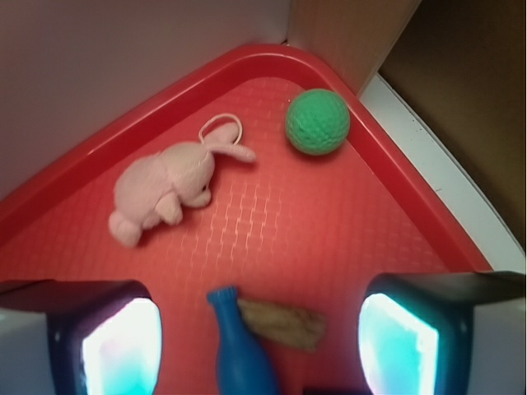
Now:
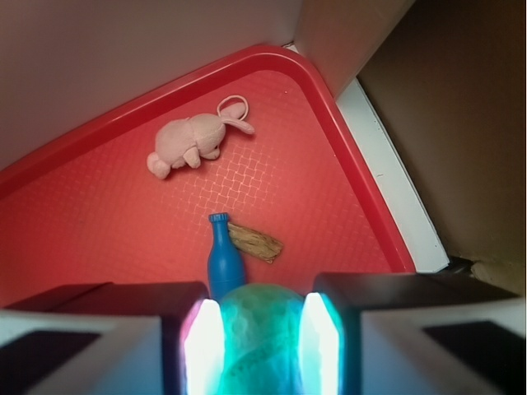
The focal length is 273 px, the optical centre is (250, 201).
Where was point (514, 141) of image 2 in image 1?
out of view
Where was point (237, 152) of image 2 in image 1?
[236, 191]
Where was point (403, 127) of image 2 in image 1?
[459, 118]
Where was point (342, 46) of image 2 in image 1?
[363, 12]
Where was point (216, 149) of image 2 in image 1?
[205, 191]
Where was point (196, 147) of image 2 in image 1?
[174, 192]
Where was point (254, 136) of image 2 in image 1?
[256, 164]
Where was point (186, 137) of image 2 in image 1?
[156, 180]
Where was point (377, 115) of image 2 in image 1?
[414, 112]
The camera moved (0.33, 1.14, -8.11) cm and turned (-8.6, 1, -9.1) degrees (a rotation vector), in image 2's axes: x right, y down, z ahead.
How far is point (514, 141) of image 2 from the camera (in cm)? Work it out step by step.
Match in image 1: out of view, so can't triangulate
Estimated depth: about 15.1 cm
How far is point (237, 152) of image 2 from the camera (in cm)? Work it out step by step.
Match in image 1: (236, 191)
Lens distortion: small
Corrected for the turn = (236, 191) rotated by (8.6, -1, 9.1) degrees = (236, 147)
Disparity in y = 147 - 152 = -5 px, too small to triangulate
Estimated depth: about 26.1 cm
